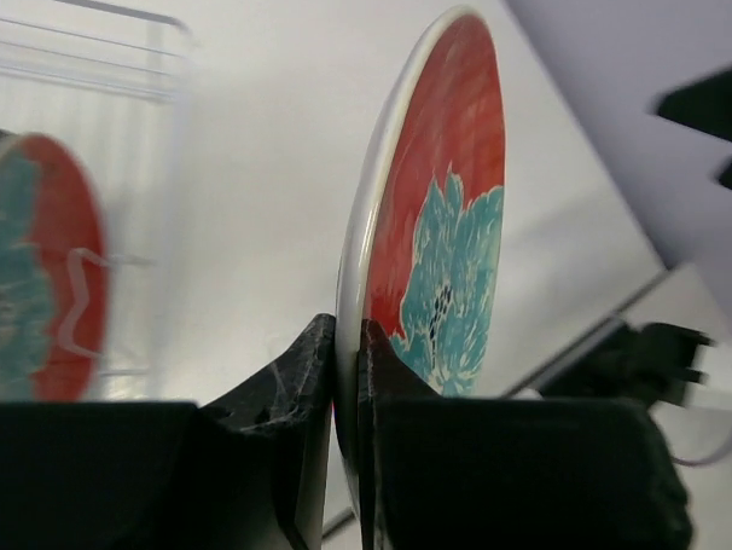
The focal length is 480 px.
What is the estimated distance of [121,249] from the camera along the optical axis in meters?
0.48

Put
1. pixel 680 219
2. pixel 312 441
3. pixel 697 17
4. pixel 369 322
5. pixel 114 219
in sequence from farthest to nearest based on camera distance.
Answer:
pixel 680 219
pixel 697 17
pixel 114 219
pixel 369 322
pixel 312 441

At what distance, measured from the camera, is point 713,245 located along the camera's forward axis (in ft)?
2.39

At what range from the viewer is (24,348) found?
0.33 meters

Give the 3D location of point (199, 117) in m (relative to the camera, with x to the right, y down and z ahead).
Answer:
(-0.193, -0.182, 0.548)

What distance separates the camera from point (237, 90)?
0.57 meters

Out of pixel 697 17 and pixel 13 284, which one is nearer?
pixel 13 284

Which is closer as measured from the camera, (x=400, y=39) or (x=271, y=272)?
(x=271, y=272)

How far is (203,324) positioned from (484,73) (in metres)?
0.38

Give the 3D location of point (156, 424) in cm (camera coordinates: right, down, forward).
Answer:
(-1.5, 1.1, 3.4)

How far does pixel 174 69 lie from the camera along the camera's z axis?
1.812ft

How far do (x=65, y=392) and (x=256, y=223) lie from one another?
25.2 cm

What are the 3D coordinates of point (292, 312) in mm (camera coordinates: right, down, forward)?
(-81, 41, 525)

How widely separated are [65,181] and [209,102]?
237 mm

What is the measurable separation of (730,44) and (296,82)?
0.57 meters

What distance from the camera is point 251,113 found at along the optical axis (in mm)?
573

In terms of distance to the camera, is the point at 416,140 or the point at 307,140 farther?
the point at 307,140

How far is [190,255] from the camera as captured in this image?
0.50 meters

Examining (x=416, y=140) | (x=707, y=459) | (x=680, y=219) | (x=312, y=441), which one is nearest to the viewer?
(x=312, y=441)

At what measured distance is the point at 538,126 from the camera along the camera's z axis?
0.75m

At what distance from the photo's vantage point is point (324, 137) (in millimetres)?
602

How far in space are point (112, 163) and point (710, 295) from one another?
0.88m

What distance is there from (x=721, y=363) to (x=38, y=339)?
0.64 m
